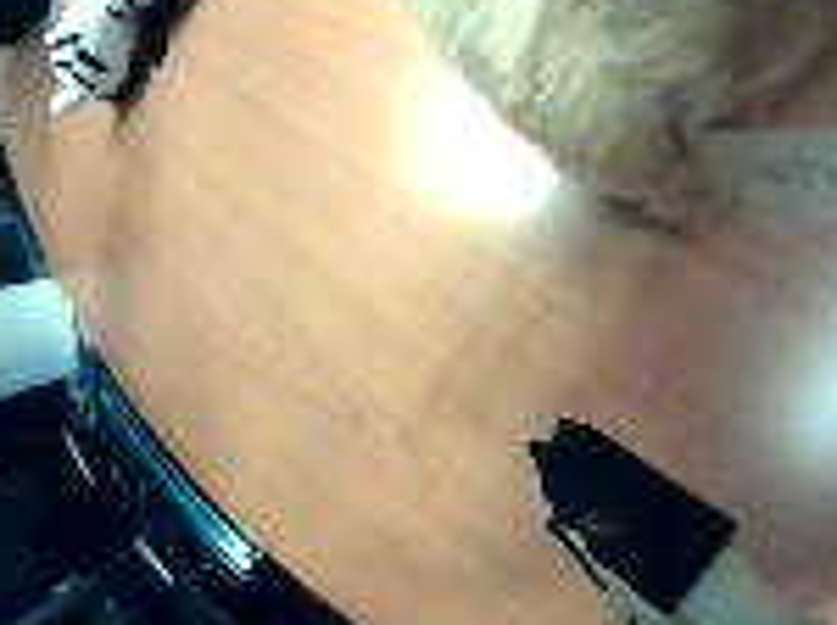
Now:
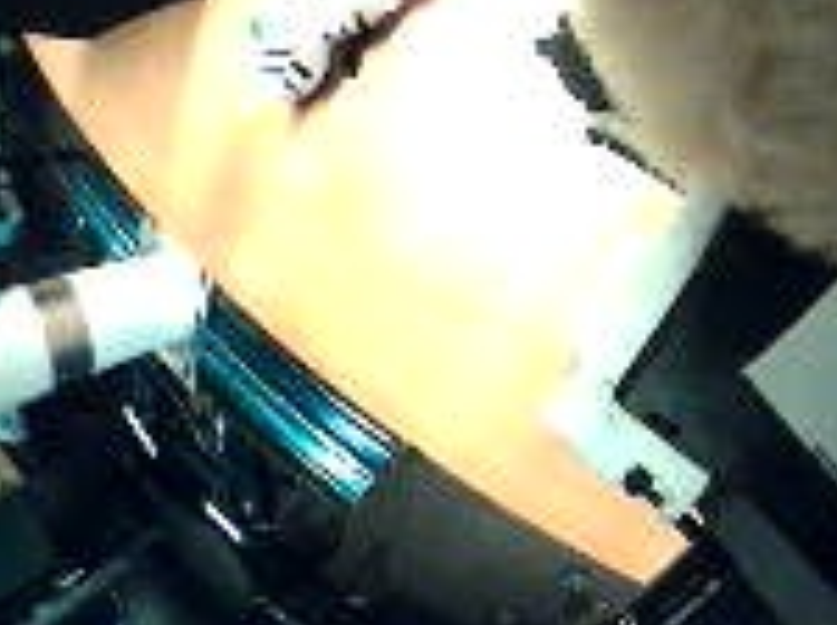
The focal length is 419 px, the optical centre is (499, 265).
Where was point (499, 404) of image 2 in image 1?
[338, 525]
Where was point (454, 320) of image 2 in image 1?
[267, 406]
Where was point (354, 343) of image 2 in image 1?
[179, 414]
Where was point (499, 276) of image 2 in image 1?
[309, 349]
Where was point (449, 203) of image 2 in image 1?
[242, 235]
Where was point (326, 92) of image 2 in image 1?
[138, 87]
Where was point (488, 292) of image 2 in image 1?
[299, 372]
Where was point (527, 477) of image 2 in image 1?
[392, 614]
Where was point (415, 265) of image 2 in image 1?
[217, 322]
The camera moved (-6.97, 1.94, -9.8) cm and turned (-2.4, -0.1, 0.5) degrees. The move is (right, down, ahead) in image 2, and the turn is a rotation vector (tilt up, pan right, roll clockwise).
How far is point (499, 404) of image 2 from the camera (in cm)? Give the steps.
Same point in image 1: (338, 525)
Lens distortion: too large to triangulate
Depth ≈ 26.3 cm
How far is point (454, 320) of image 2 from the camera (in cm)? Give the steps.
Same point in image 1: (267, 406)
Lens distortion: too large to triangulate
Depth ≈ 26.0 cm
